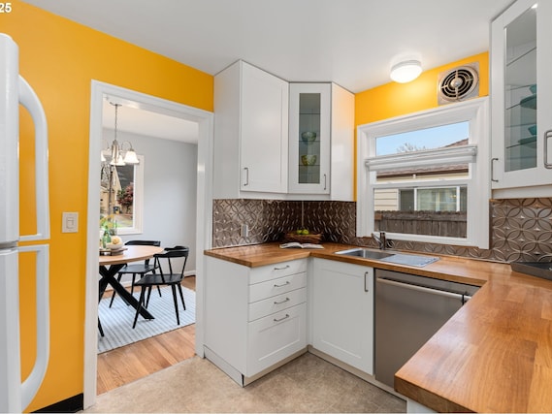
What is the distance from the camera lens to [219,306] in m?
2.18

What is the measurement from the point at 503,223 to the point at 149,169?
4.68 meters

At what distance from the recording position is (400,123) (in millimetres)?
2413

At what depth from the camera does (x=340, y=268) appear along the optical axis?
6.92ft

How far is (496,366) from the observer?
2.17ft

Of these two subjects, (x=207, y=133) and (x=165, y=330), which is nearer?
(x=207, y=133)

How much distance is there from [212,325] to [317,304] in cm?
88

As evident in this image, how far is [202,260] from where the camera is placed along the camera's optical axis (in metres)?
2.36

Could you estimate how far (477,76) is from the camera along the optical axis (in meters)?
2.01

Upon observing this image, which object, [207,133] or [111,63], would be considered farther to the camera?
[207,133]

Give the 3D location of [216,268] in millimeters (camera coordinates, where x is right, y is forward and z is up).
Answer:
(-481, 2233, -496)

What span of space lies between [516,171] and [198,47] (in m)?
2.12

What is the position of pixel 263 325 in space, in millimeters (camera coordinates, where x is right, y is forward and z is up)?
(-93, 2010, -866)

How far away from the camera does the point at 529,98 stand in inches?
53.7

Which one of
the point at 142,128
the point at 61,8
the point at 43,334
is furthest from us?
the point at 142,128

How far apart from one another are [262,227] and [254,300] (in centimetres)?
101

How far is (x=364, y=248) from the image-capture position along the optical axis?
2599mm

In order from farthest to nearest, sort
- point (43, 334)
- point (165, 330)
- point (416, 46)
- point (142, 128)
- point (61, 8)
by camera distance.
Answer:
1. point (142, 128)
2. point (165, 330)
3. point (416, 46)
4. point (61, 8)
5. point (43, 334)

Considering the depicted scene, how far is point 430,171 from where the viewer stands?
92.1 inches

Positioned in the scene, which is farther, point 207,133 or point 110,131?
point 110,131

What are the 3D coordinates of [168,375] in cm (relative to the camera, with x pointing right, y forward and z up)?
(-81, 207, -127)

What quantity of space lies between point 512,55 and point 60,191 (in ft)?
8.81

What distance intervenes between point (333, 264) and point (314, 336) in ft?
2.16
